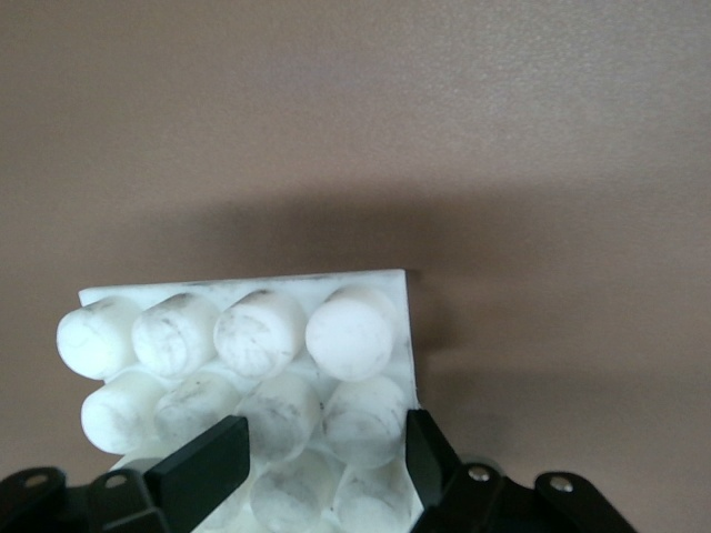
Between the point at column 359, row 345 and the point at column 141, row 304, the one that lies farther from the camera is the point at column 141, row 304.
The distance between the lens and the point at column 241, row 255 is 16.2 centimetres.
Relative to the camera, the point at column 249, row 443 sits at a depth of 15.0 centimetres.
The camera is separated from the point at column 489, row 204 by 13.4 centimetres.
